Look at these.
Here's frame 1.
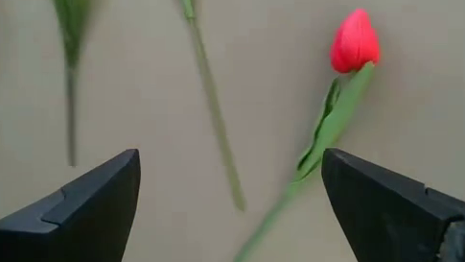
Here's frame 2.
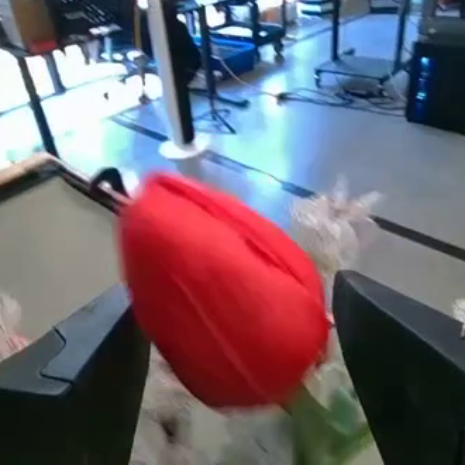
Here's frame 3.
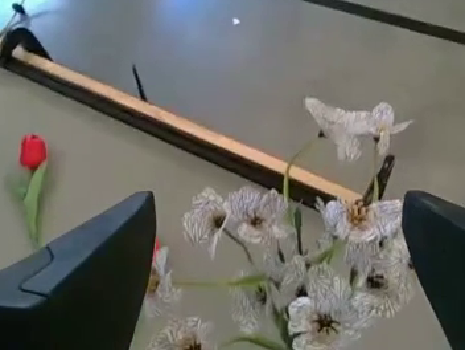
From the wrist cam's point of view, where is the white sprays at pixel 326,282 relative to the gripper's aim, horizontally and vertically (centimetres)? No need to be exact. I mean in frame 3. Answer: 2 to the right and 7 down
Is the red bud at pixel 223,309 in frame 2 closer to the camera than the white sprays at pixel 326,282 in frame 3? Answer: Yes
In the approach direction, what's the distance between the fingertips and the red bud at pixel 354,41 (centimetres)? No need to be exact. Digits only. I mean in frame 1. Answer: 12
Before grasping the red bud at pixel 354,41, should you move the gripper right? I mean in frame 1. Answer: Yes
